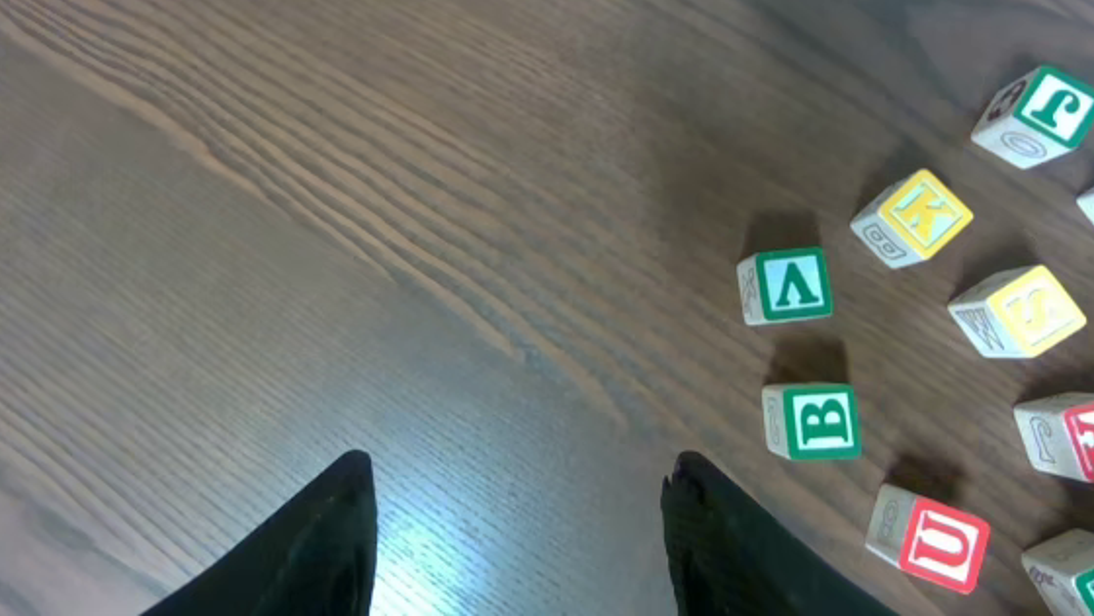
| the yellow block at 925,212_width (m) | 0.030 |
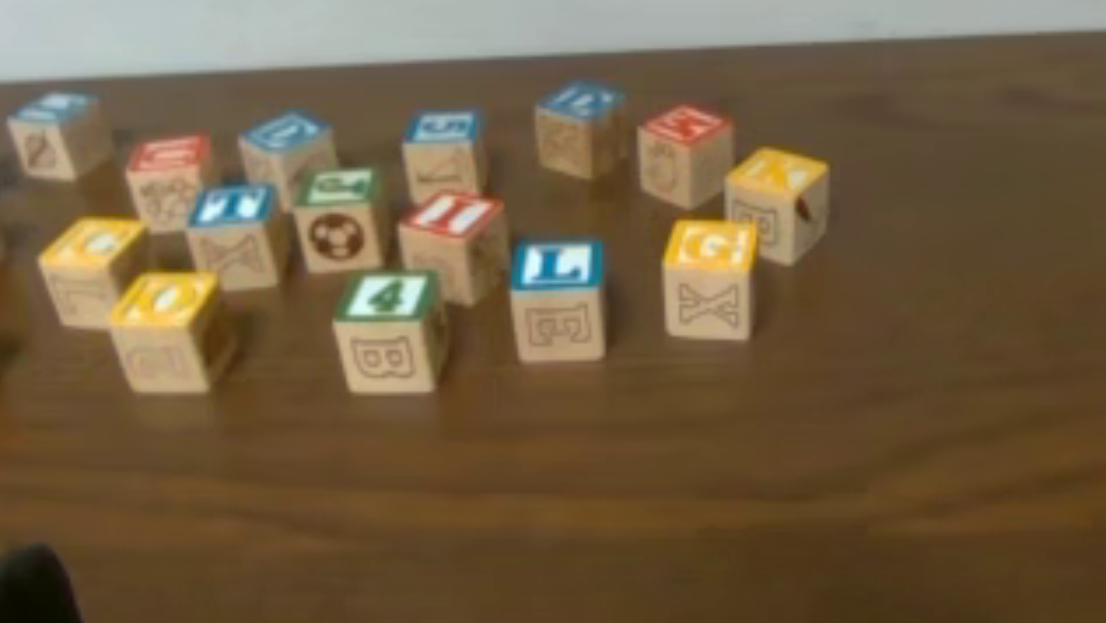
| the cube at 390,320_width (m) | 0.035 |
